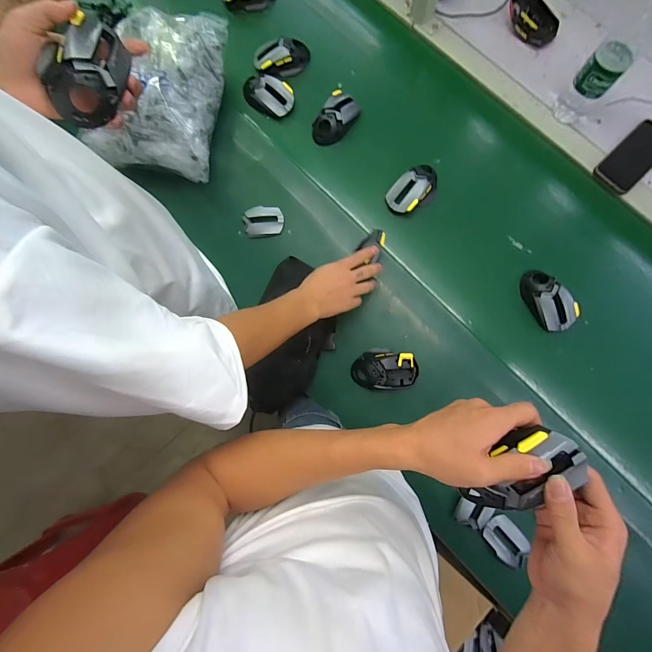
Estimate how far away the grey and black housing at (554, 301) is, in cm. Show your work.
Edge pixels: (526, 271), (568, 328)
Real size: about 13.0 cm
Apparent size = sqrt((568 - 526)^2 + (328 - 271)^2) = 71 px
Focal length: about 340 px
Depth = focal length * real size / apparent size = 340 * 13.0 / 71 = 62.3 cm
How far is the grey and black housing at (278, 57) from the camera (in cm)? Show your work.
Edge pixels: (254, 58), (310, 57)
Real size: about 11.9 cm
Apparent size = sqrt((310 - 254)^2 + (58 - 57)^2) = 56 px
Depth = focal length * real size / apparent size = 340 * 11.9 / 56 = 72.2 cm
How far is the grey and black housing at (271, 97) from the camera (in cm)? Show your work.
Edge pixels: (244, 84), (293, 107)
Real size: about 11.4 cm
Apparent size = sqrt((293 - 244)^2 + (107 - 84)^2) = 54 px
Depth = focal length * real size / apparent size = 340 * 11.4 / 54 = 71.8 cm
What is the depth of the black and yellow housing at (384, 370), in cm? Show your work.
Edge pixels: (350, 370), (419, 370)
Real size: about 12.6 cm
Apparent size = 419 - 350 = 69 px
Depth = focal length * real size / apparent size = 340 * 12.6 / 69 = 62.1 cm
